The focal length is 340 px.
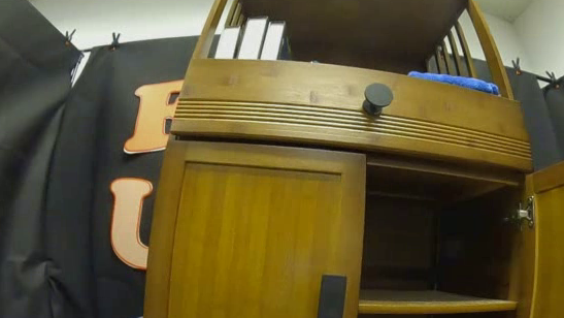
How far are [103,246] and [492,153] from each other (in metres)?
1.091

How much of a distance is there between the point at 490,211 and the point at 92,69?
1453 millimetres

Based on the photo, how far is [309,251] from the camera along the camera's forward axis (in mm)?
399

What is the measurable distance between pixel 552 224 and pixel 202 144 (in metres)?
0.504

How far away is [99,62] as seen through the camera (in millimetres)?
1200

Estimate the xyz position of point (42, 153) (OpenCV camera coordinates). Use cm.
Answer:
(-82.2, -6.4, 93.0)

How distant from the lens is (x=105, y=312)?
876 millimetres

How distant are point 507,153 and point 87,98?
132.2 centimetres

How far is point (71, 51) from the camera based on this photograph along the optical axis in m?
1.147

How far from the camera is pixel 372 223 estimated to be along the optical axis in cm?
75.4

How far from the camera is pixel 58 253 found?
870 mm

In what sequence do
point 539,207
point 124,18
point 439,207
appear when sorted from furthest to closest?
point 124,18 → point 439,207 → point 539,207

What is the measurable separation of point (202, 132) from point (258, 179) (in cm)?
10.9

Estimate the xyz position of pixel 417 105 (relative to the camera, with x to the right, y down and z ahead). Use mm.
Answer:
(202, -98, 467)

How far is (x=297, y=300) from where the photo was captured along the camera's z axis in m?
0.377

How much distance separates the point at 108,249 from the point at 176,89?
658mm

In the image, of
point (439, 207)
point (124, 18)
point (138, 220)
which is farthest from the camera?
point (124, 18)

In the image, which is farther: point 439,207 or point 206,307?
point 439,207

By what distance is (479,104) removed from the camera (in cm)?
46.7

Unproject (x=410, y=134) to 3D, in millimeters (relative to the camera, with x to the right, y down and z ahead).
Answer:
(182, -44, 447)

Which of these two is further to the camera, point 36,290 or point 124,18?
point 124,18

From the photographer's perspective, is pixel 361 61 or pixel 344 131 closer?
pixel 344 131

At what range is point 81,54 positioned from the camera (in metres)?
1.225
